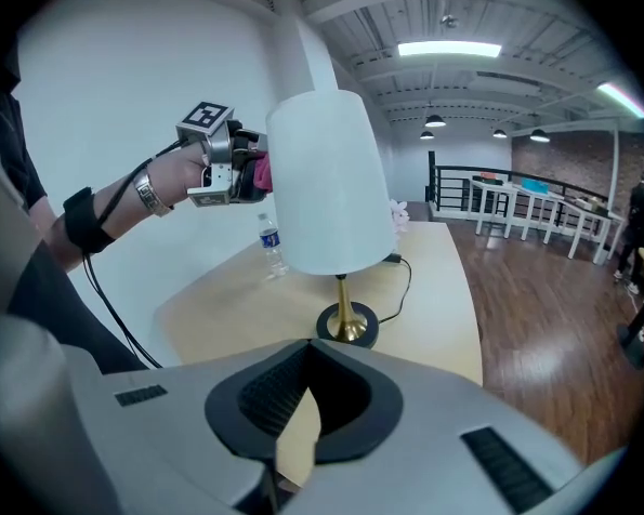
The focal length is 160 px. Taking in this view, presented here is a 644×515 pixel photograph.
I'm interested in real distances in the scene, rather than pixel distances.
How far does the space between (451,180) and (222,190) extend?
418.4 centimetres

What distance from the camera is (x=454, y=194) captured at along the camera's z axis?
2.782 metres

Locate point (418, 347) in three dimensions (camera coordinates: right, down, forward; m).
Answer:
(0.185, 0.171, 0.264)

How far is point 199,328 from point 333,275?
44.7cm

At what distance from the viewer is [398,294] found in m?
0.398

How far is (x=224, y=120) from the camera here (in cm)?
16.0

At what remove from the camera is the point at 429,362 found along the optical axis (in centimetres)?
23.4

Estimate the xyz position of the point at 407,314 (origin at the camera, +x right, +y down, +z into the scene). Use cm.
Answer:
(19.6, 12.8, 33.9)

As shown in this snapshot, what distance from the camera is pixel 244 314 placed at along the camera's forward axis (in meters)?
0.421

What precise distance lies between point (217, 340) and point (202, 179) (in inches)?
14.89

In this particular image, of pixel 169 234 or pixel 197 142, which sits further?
pixel 169 234

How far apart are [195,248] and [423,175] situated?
5.766 metres

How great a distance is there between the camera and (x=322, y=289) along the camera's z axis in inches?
18.60

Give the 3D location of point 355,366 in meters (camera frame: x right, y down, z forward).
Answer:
(0.017, 0.053, 0.071)

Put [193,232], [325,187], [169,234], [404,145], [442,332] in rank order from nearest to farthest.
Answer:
[325,187] < [442,332] < [169,234] < [193,232] < [404,145]

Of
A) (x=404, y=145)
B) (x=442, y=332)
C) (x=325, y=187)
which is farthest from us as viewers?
(x=404, y=145)

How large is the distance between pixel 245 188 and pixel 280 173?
119mm

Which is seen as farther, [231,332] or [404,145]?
[404,145]

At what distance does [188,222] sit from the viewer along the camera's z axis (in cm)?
60.3

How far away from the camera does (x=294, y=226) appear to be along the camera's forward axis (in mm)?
169

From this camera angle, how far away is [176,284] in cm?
57.3

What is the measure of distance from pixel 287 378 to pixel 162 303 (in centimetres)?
81.4
